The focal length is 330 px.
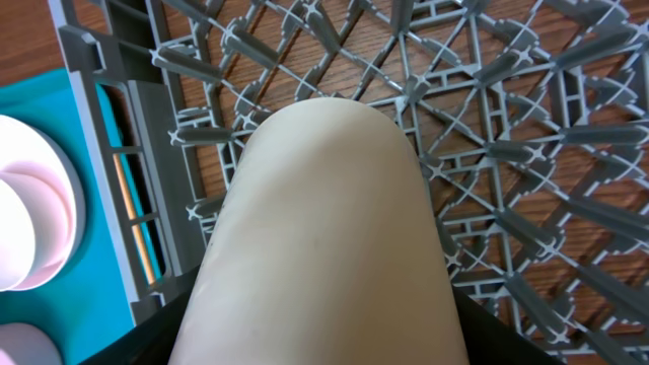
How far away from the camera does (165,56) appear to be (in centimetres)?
23.2

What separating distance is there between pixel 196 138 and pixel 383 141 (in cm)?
16.7

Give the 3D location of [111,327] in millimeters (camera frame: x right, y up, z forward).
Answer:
(-231, -161, 357)

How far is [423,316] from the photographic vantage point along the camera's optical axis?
6.4cm

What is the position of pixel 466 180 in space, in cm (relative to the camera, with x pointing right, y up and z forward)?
(11.1, 0.0, 25.1)

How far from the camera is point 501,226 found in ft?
0.788

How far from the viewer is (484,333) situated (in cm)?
6.5

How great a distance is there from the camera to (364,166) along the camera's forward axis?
0.278ft

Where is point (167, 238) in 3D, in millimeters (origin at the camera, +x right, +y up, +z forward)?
(-123, -46, 263)

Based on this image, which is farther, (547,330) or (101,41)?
(101,41)

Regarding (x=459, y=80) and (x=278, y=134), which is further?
(x=459, y=80)

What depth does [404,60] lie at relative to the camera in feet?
0.837

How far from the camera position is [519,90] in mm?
246

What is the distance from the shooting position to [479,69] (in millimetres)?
242

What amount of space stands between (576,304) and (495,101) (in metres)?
0.176

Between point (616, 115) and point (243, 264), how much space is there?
29.0 centimetres

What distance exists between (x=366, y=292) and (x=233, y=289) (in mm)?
26

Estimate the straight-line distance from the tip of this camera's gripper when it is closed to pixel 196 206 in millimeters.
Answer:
149

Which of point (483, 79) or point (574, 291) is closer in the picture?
point (483, 79)

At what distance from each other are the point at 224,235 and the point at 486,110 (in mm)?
232

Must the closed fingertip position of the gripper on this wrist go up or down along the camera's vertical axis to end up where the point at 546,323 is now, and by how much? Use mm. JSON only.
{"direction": "down", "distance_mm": 48}

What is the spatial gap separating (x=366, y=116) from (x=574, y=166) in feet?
0.769

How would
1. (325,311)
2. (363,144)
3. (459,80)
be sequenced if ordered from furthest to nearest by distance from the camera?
(459,80)
(363,144)
(325,311)

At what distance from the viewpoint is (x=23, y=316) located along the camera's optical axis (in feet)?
1.249

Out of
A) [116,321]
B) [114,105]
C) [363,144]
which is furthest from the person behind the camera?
[116,321]

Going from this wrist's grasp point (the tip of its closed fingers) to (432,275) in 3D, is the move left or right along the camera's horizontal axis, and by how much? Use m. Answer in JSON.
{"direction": "right", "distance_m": 0.025}

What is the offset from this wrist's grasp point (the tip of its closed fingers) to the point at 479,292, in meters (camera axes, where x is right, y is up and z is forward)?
(0.127, -0.055, 0.168)
